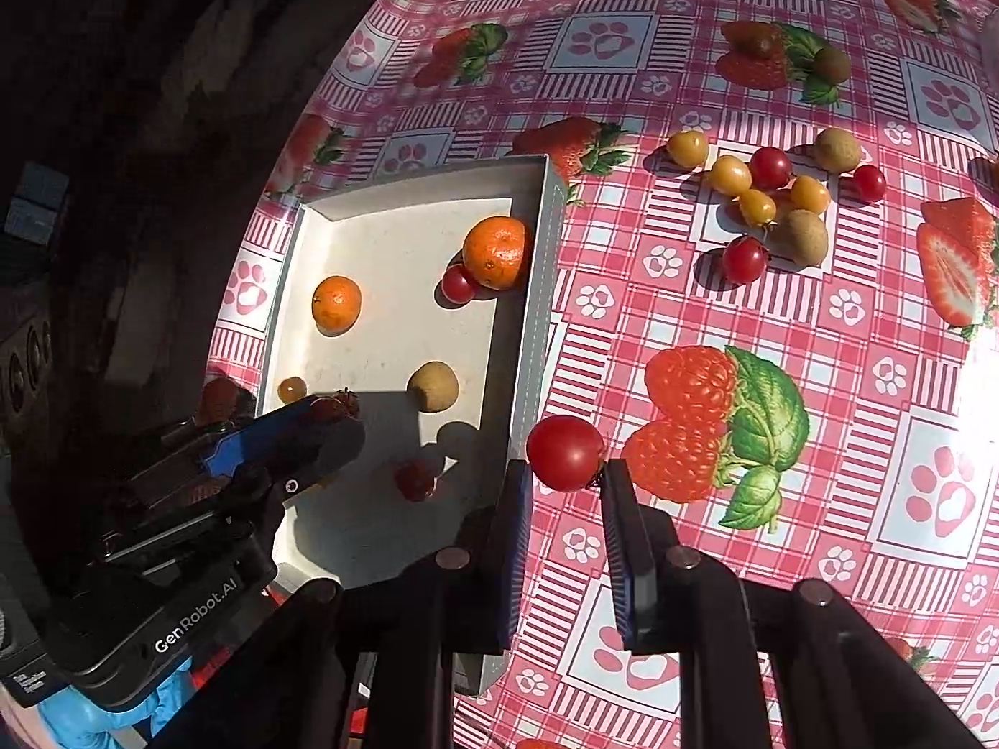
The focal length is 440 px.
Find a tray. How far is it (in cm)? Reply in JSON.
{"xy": [393, 233], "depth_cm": 28.6}
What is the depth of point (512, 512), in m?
0.092
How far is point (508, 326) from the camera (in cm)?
24.3
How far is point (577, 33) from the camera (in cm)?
26.8
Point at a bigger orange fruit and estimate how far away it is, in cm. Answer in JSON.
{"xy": [496, 240], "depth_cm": 21.7}
